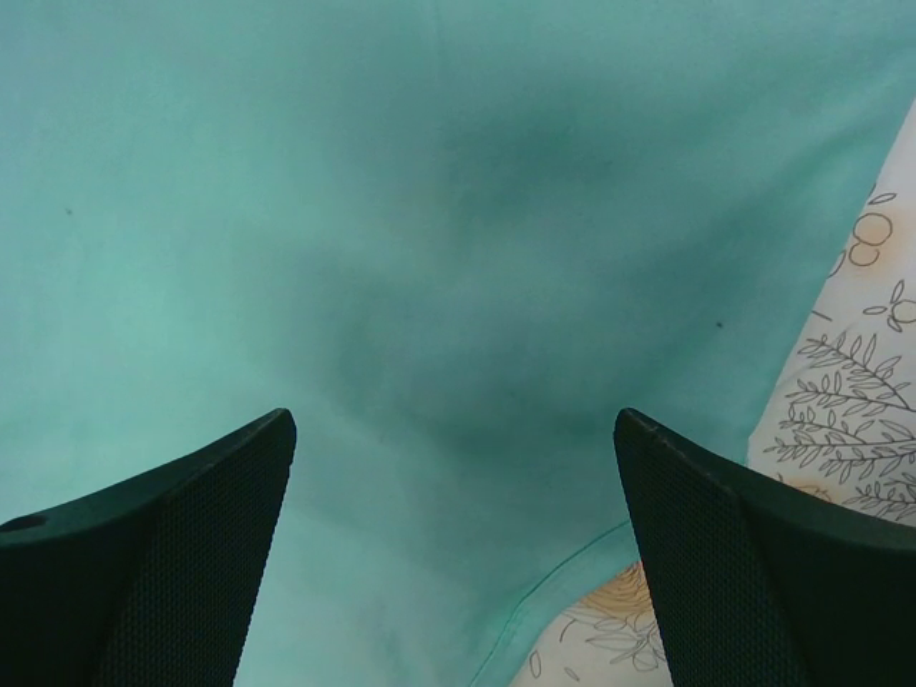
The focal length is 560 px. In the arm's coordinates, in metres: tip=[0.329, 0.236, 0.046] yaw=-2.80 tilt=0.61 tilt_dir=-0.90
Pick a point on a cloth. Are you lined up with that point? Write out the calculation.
Cloth: pixel (835, 435)
Spot straight below the gripper: (476, 381)
Error right in the picture ≈ 0.105 m
Error up in the picture ≈ -0.007 m
Picture right, in the arm's axes = (cos(yaw), sin(yaw)) = (cos(-2.80), sin(-2.80)) = (-0.942, -0.335)
Picture up, in the arm's axes = (-sin(yaw), cos(yaw)) = (0.335, -0.942)
Move = error right · picture right + error up · picture up = 0.105 · (-0.942, -0.335) + (-0.007) · (0.335, -0.942) = (-0.101, -0.029) m
Goal = tip + move = (0.329, 0.236) + (-0.101, -0.029) = (0.228, 0.207) m
Length of the move = √((-0.101)² + (-0.029)²) = 0.105 m
Lined up (within 0.02 m)? 0.105 ≥ 0.02, so no
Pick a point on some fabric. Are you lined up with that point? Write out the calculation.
Fabric: pixel (504, 222)
Spot straight below the gripper: (476, 381)
Error right in the picture ≈ 0.007 m
Error up in the picture ≈ 0.050 m
Picture right, in the arm's axes = (cos(yaw), sin(yaw)) = (cos(-2.80), sin(-2.80)) = (-0.942, -0.335)
Picture up, in the arm's axes = (-sin(yaw), cos(yaw)) = (0.335, -0.942)
Move = error right · picture right + error up · picture up = 0.007 · (-0.942, -0.335) + 0.050 · (0.335, -0.942) = (0.010, -0.049) m
Goal = tip + move = (0.329, 0.236) + (0.010, -0.049) = (0.339, 0.187) m
Length of the move = √(0.010² + (-0.049)²) = 0.050 m
Lined up (within 0.02 m)? 0.050 ≥ 0.02, so no
